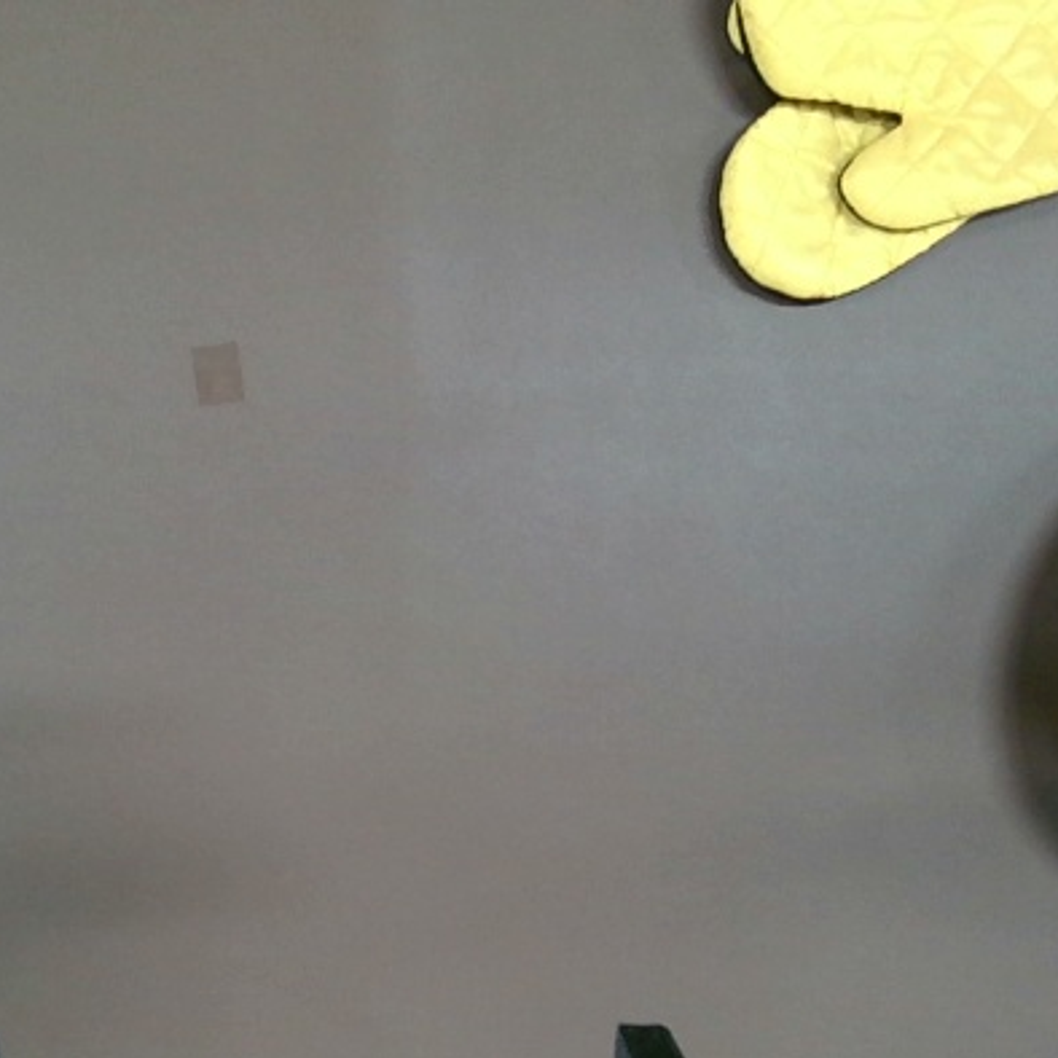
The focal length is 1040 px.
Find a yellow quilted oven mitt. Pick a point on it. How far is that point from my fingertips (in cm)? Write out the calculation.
Where the fingertips would meet: pixel (313, 1049), depth ~ 16.4 cm
Yellow quilted oven mitt: pixel (790, 229), depth ~ 52.2 cm
Ahead = object depth - fingertip depth = 52.2 - 16.4 = 35.8 cm
Right of the fingertips ~ 21.8 cm
Down from the fingertips ~ -27.8 cm
Total distance = sqrt(ahead**2 + right**2 + down**2) = sqrt(35.8**2 + 21.8**2 + (-27.8)**2) = 50.3 cm
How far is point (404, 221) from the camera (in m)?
0.530
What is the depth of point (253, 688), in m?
0.554
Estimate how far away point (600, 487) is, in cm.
55.0
